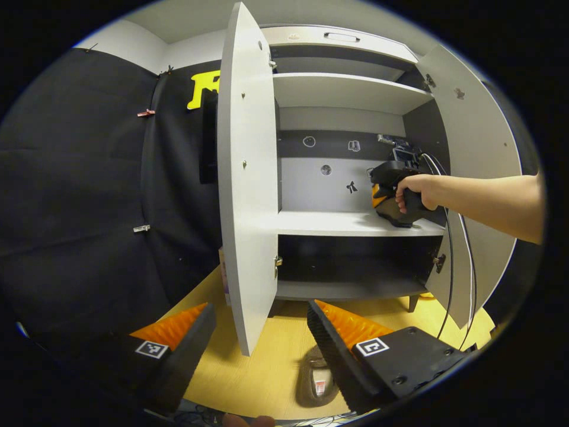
[request] From the camera, how far is pixel column 311, row 236, in centimeters? Return JSON.
[reply] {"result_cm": 70.5}
[request] Please verify whether the lens is less than 50 cm from pixel column 251, row 207. Return JSON.
[reply] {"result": true}
[request] What distance is pixel column 221, row 300 from the camera at, in centimeters? Return JSON.
[reply] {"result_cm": 57.3}
[request] In three-dimensional space, how far apart are pixel column 311, row 236 and pixel column 221, row 300, in centimeters? Return JSON.
[reply] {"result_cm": 42.4}
[request] Taking depth into account, what's the distance between pixel column 321, row 209 and pixel column 291, row 263, in centimeters? Return JSON.
[reply] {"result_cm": 24.6}
